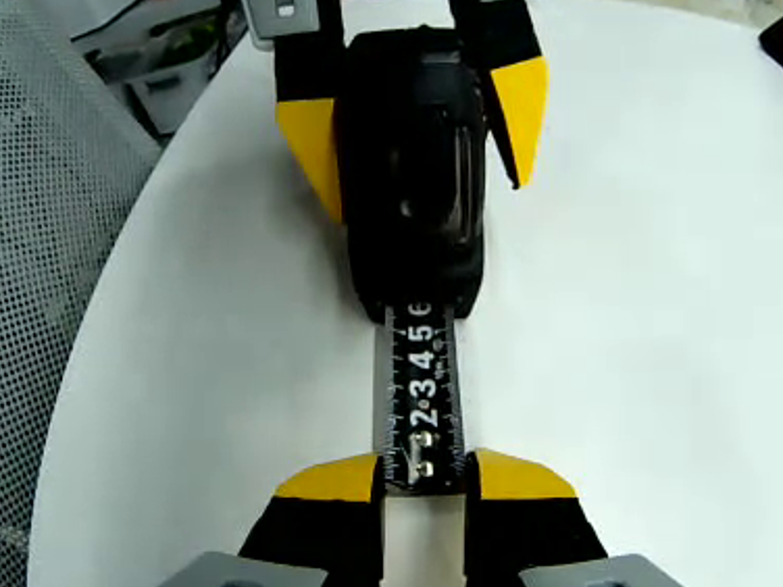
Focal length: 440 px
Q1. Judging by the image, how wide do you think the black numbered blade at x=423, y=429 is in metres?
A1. 0.022 meters.

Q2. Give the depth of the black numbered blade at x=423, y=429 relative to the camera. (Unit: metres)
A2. 0.121 meters.

